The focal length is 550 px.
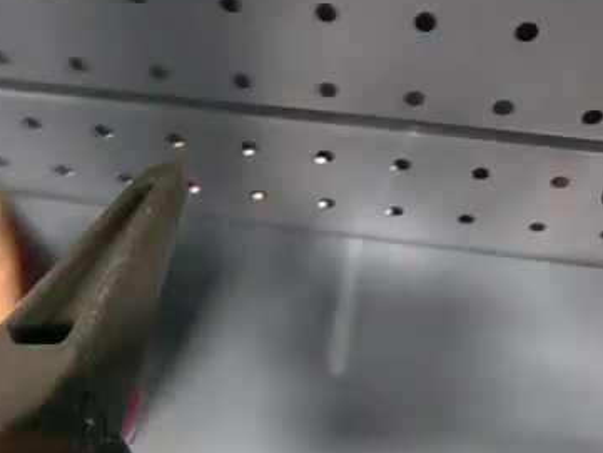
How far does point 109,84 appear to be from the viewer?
175 mm

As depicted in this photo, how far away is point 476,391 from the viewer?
0.594 feet

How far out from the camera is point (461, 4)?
0.124 metres

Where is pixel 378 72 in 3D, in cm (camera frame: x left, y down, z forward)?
(-2.1, -4.3, 14.7)

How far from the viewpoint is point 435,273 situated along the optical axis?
0.203 m

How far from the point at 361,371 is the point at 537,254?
0.078 metres

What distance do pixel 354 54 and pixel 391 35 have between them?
0.012m

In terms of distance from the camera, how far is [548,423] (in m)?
0.172

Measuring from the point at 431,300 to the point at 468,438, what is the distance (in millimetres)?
49

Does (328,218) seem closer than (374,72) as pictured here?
No

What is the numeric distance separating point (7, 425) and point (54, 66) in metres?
0.136

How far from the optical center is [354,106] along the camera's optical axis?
0.158 meters

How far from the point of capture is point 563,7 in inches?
4.65

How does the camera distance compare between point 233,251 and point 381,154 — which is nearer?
point 381,154

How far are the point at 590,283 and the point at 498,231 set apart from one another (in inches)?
1.59

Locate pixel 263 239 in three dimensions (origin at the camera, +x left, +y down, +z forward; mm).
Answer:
(15, 5, 220)

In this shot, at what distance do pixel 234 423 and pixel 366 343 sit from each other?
0.052m

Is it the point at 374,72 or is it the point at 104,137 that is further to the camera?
the point at 104,137

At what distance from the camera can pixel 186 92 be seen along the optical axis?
170 mm

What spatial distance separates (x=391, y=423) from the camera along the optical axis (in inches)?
7.14

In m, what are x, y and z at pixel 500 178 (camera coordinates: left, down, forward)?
(-0.064, -0.016, 0.170)
